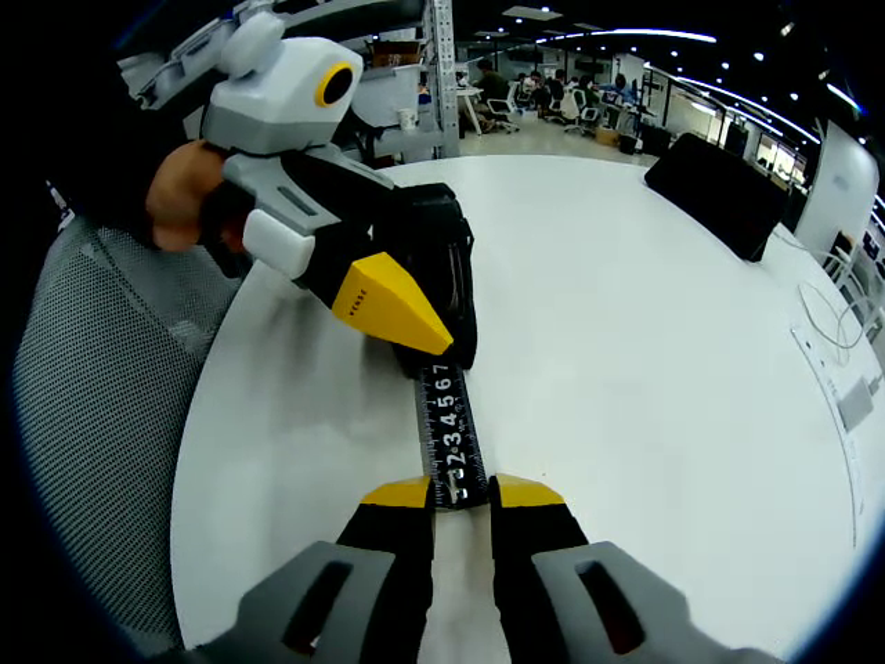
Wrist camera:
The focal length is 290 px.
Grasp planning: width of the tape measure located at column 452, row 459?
23 millimetres
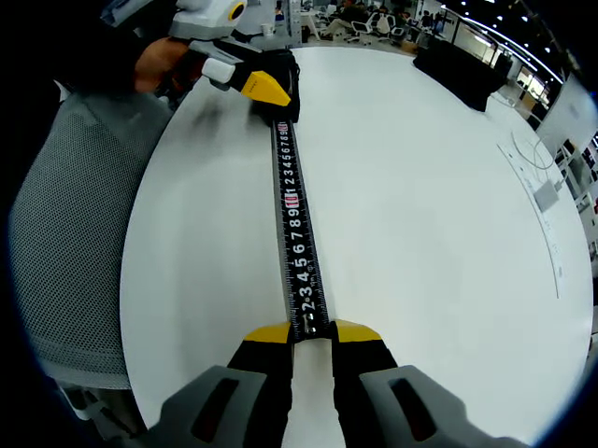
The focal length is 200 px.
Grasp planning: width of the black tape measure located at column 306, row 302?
23 millimetres
